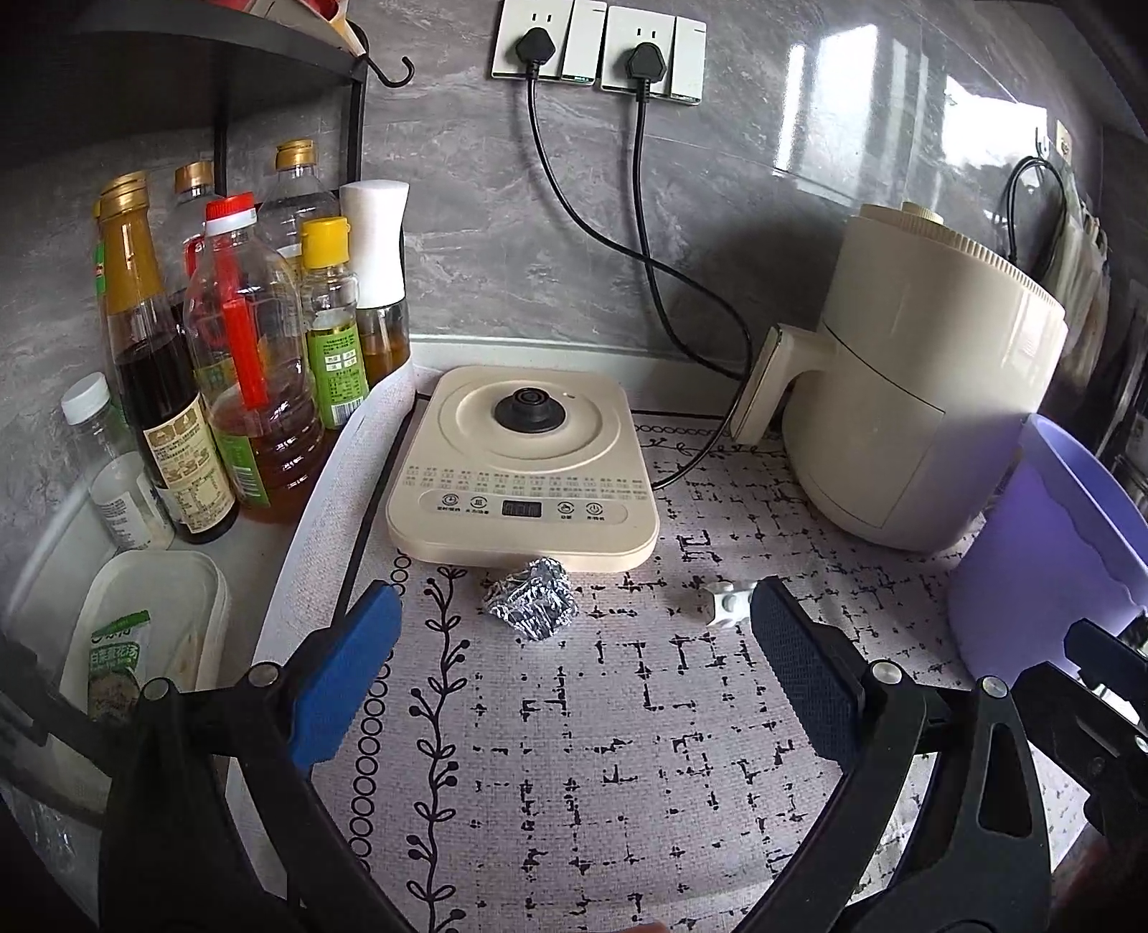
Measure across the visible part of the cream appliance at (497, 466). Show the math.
Actual span ≈ 17.0 cm
Endpoints: (404, 461), (647, 476)
Span in pixels = √((647 − 404)² + (476 − 461)²) = 243 px
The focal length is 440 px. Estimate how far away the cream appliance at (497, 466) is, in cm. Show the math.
Depth = focal length × actual span ÷ span in pixels = 440 × 17.0 ÷ 243 = 30.8 cm
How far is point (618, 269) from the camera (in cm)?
38.0
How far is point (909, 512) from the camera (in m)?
0.271
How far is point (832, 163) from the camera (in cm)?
30.6
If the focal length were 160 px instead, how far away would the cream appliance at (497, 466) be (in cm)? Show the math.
Depth = focal length × actual span ÷ span in pixels = 160 × 17.0 ÷ 243 = 11.2 cm
